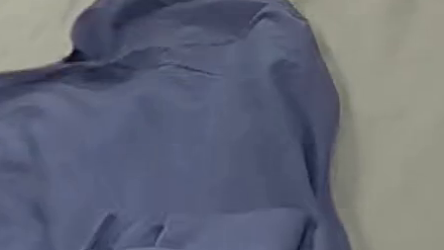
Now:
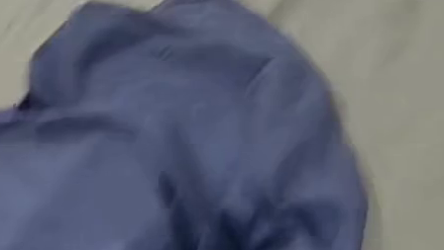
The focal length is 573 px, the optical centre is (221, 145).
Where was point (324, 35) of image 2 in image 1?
[330, 29]
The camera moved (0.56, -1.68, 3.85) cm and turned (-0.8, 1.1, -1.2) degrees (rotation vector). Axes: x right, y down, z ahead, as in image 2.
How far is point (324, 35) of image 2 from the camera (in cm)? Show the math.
Same point in image 1: (330, 29)
Lens distortion: small
Corrected for the turn = (330, 29) rotated by (0.8, -1.1, 1.2) degrees = (321, 23)
Disparity in y = 23 - 35 = -12 px
Pixels from centre = 23 - 145 = -122 px
Depth = (focal length × move down - pixels from centre × move ahead) / disparity = (573 × (-1.68) - (-122) × 3.85) / (-12) = (-962.64 - (-469.7)) / (-12) = -492.94 / (-12) = 41.1 cm
